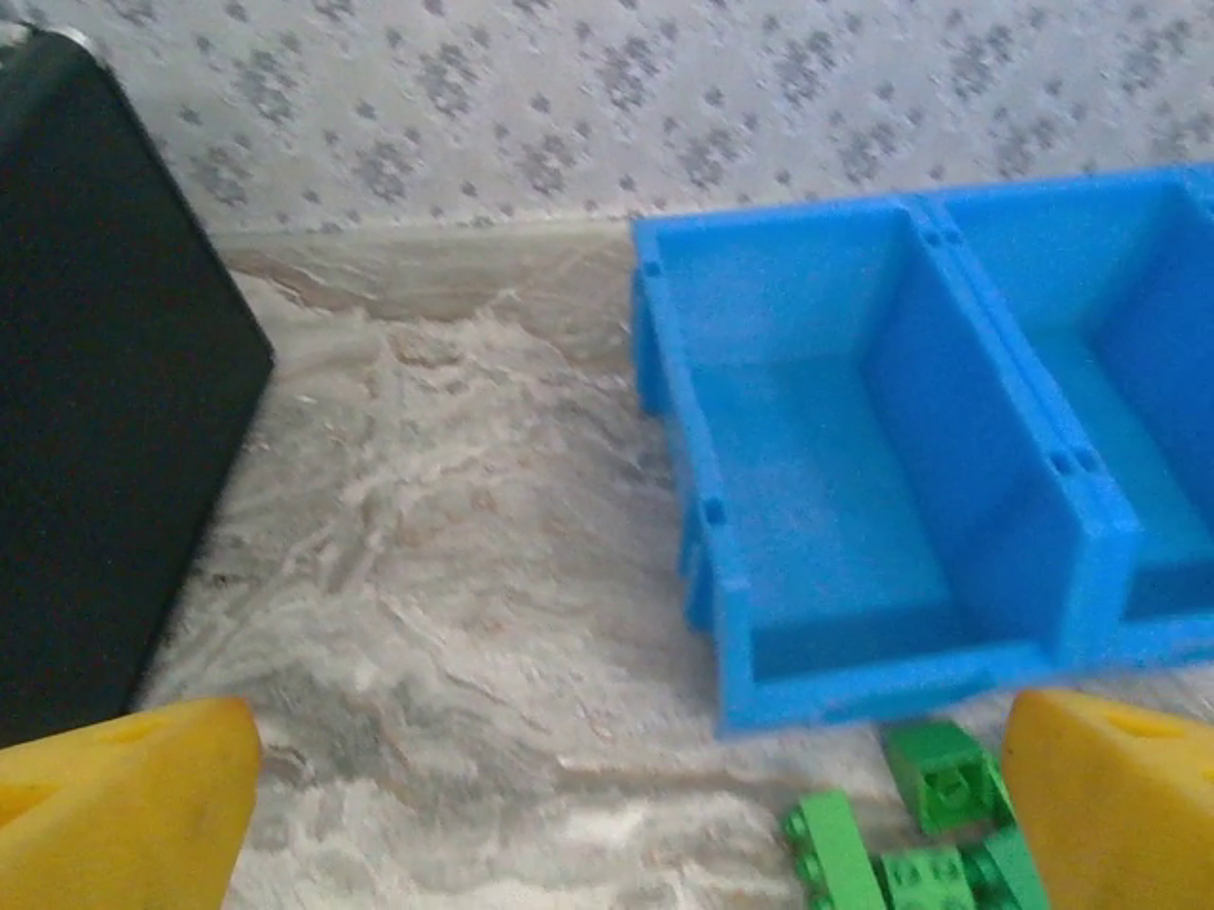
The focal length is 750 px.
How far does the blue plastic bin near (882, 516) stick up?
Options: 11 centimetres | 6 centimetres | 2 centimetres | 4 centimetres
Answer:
11 centimetres
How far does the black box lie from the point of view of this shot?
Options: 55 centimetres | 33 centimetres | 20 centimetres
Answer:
33 centimetres
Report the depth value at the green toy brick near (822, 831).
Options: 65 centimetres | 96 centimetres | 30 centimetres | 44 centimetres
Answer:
30 centimetres
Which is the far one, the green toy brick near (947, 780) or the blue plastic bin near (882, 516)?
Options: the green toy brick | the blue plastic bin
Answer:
the blue plastic bin
